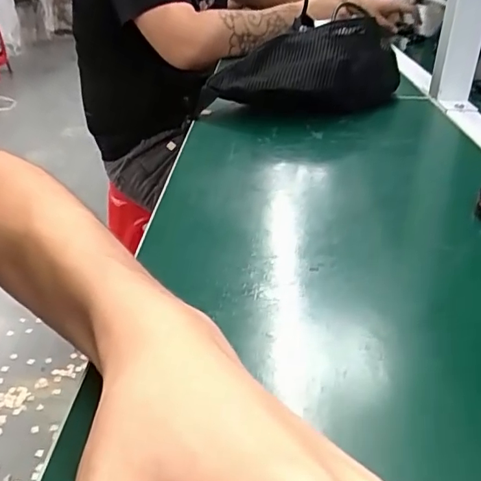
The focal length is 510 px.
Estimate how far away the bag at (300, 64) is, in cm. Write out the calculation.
Opposite edges: (199, 98), (396, 59)
Actual size ≈ 24.6 cm
Size in pixels = √((396 − 199)² + (98 − 59)²) = 201 px
Depth = focal length × actual size / size in pixels = 510 × 24.6 / 201 = 62.4 cm
